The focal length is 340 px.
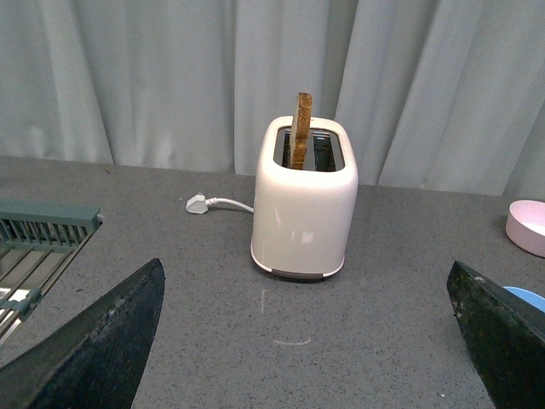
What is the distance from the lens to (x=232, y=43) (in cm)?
60.0

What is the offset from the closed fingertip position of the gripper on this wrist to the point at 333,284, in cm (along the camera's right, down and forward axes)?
(7.6, 8.6, 37.5)

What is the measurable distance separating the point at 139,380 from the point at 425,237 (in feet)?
1.89

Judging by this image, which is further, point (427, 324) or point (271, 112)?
point (271, 112)

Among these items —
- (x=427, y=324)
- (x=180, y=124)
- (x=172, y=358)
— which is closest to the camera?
(x=172, y=358)

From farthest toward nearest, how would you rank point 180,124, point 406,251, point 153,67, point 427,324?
point 180,124, point 153,67, point 406,251, point 427,324

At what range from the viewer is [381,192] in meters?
0.70

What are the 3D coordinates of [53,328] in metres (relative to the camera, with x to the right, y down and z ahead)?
(-0.256, 0.139, 0.394)

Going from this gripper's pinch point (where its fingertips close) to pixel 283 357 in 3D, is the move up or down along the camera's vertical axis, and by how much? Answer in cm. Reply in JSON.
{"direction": "down", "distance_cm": 14.7}

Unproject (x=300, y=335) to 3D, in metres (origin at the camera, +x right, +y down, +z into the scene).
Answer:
(0.033, 0.150, 0.404)

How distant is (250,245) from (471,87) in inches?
18.68

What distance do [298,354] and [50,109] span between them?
680mm

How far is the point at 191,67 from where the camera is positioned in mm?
614

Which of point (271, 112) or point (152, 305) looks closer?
point (152, 305)

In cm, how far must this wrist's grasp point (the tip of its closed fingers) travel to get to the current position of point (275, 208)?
30.7

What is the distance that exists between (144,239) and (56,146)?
381mm

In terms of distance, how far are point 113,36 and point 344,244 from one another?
0.54 meters

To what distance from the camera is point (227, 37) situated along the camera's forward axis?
0.60m

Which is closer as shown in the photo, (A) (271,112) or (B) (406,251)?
(B) (406,251)

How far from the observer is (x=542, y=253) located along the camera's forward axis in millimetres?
541

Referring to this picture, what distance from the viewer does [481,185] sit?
692mm

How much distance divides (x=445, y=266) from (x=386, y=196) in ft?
0.69

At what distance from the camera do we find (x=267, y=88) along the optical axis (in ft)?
2.04

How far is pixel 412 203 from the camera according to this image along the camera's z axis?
2.215ft

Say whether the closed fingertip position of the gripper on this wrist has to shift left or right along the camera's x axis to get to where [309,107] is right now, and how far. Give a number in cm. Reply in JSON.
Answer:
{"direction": "right", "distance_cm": 3.3}

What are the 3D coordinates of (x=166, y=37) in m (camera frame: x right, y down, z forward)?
(-0.185, -0.302, 0.590)

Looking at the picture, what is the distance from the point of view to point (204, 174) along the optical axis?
72.4cm
